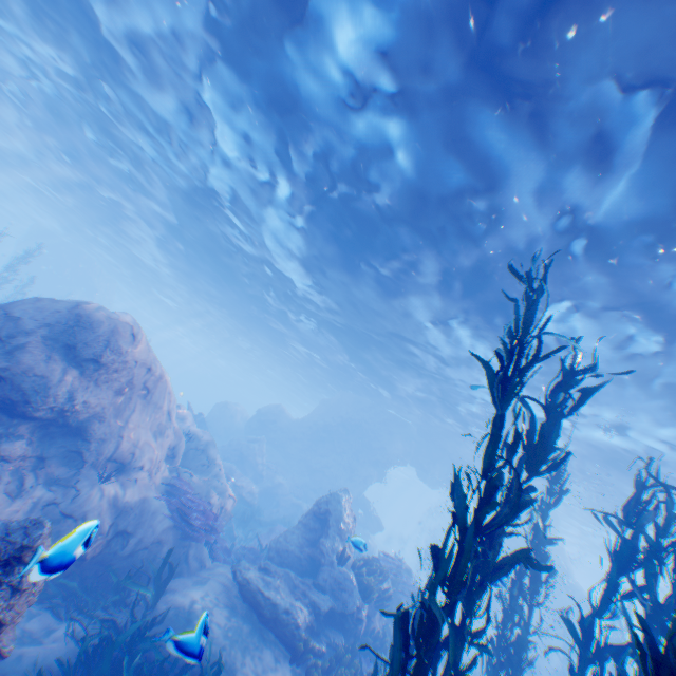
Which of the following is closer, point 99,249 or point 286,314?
point 286,314

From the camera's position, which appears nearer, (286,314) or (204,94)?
(204,94)

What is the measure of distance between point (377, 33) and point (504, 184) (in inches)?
177

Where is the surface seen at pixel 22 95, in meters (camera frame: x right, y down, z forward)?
(-16.12, -12.39, 17.28)

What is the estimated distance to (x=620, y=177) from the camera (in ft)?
23.7

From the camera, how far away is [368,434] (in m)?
30.8

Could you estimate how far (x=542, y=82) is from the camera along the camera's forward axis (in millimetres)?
6590

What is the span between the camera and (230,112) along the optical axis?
11.2 meters

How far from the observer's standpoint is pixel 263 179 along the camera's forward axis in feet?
43.1

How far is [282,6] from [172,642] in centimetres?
1144

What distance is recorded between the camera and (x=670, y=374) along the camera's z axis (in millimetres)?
10945

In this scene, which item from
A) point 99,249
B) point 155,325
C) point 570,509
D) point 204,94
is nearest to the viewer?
point 204,94

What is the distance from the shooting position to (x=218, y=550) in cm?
1148

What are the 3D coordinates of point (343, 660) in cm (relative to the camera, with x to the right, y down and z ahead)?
(15, 817, 855)

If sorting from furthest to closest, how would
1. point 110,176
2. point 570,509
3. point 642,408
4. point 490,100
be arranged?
1. point 570,509
2. point 110,176
3. point 642,408
4. point 490,100

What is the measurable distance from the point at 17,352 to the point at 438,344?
50.3ft

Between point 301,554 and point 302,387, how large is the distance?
30235 mm

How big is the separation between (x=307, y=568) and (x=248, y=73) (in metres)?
15.6

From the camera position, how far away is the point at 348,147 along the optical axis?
10.0 m

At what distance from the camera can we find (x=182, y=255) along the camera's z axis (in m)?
24.8

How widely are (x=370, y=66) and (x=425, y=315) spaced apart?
9628 millimetres

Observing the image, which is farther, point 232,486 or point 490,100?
point 232,486

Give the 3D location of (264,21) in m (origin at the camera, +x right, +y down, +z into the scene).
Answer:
(-1.80, -7.74, 8.27)
